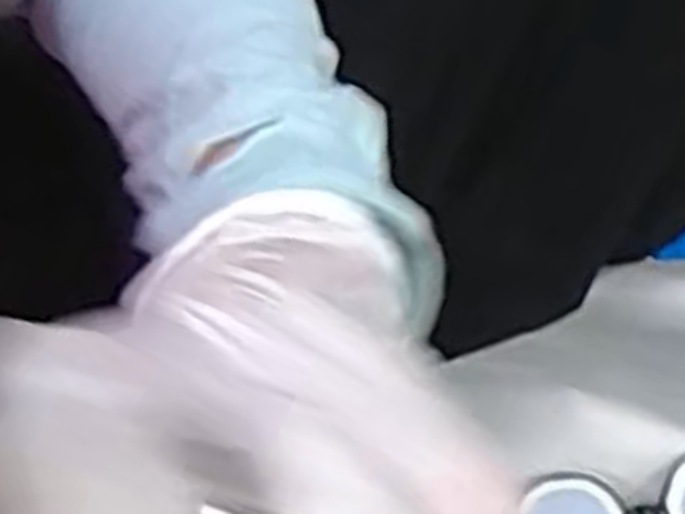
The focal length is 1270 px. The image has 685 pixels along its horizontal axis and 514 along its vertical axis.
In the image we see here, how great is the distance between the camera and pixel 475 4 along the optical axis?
493 mm

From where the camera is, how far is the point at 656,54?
47.2 cm

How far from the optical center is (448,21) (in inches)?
19.80

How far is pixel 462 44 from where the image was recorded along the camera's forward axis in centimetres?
50.5
